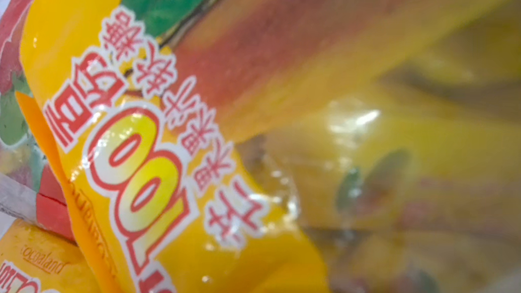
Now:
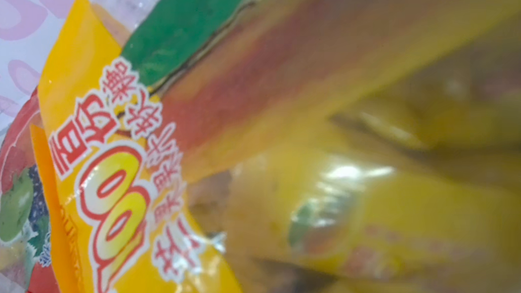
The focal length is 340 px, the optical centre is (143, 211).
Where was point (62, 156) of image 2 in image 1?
moved
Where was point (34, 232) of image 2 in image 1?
hidden
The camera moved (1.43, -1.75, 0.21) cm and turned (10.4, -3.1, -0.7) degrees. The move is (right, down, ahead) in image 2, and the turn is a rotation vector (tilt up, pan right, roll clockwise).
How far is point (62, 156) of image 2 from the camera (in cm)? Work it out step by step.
In image 1: it moved, so can't triangulate
Depth ≈ 12.4 cm
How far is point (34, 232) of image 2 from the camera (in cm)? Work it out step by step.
In image 1: hidden, so can't triangulate
Depth ≈ 16.5 cm
